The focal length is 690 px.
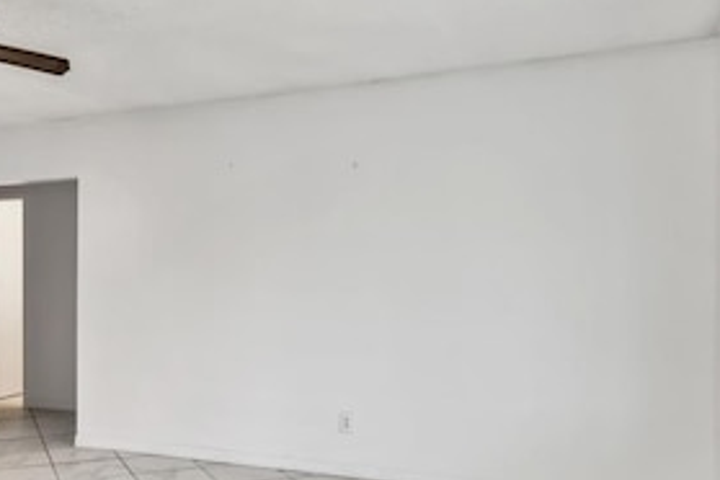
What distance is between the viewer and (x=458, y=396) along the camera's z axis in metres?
4.12

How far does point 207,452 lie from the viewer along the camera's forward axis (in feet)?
14.9

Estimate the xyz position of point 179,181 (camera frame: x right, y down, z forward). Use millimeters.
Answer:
(-1269, -394, 4717)

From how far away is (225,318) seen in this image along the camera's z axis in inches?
180

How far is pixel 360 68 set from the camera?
162 inches

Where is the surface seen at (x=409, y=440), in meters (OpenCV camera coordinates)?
(0.27, 1.21, 4.19)

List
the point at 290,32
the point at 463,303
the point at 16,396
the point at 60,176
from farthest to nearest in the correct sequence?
the point at 16,396 → the point at 60,176 → the point at 463,303 → the point at 290,32

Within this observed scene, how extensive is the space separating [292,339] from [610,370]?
1833 mm

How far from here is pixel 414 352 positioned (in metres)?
4.21

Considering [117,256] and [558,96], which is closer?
[558,96]

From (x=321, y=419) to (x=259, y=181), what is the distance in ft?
5.23

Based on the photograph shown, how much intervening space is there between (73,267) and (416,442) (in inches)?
149

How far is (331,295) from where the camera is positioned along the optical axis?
437 cm

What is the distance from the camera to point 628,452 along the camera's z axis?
3.84 m

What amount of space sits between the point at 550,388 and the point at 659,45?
186 centimetres

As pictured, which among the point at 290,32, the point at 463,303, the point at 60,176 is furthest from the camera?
the point at 60,176

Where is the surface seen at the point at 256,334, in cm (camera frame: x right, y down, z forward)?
(-70, 63, 452)

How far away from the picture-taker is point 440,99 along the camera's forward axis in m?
4.26

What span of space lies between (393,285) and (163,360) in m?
1.72

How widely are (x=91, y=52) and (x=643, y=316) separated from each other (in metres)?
3.21

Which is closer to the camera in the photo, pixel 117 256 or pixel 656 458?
pixel 656 458

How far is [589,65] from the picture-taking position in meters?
4.01

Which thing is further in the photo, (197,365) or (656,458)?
(197,365)
